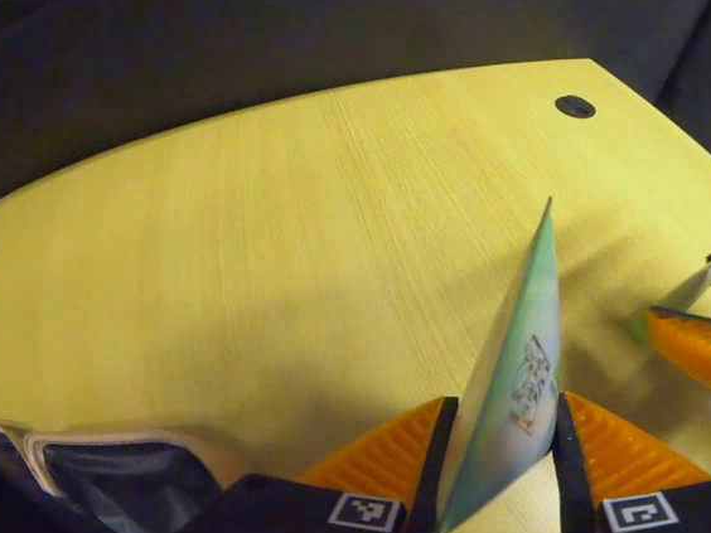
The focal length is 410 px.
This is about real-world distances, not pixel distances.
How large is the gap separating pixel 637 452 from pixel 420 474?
0.056m

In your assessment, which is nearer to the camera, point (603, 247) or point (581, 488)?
point (581, 488)

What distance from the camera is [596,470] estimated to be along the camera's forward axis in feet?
0.243

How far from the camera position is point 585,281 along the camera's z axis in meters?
0.281

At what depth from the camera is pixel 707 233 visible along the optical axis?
29.4 cm

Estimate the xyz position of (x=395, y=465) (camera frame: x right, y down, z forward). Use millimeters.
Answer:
(5, 59, 94)

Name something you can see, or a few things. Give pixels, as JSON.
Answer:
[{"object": "pale wooden table", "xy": [230, 260]}, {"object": "flat green-and-white plastic skin-care tube", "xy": [513, 373]}]

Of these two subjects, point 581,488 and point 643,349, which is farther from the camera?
point 643,349

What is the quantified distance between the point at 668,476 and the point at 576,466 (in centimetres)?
2.3

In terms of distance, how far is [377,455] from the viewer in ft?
0.331

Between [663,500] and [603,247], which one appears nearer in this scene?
[663,500]

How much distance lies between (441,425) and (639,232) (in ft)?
1.004

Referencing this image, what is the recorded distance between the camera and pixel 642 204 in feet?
1.040

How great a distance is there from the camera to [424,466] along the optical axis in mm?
93

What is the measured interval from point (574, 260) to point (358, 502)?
0.954 feet

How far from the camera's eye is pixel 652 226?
11.85 inches

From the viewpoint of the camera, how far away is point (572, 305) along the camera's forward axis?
0.273 metres

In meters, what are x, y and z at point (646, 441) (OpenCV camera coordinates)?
(0.072, 0.060, 0.081)
